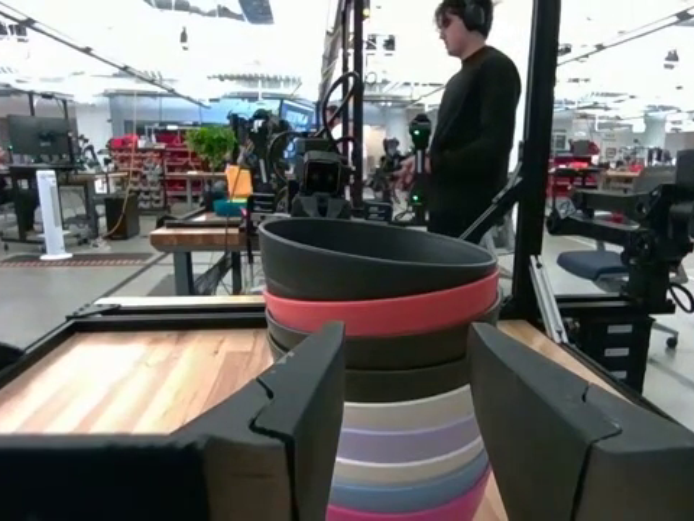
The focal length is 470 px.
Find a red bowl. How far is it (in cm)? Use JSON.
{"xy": [431, 311], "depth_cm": 23.8}
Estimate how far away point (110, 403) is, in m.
0.523
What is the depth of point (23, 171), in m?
5.092
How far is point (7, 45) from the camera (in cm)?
519.4
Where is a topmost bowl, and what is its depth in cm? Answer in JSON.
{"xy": [334, 259], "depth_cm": 23.5}
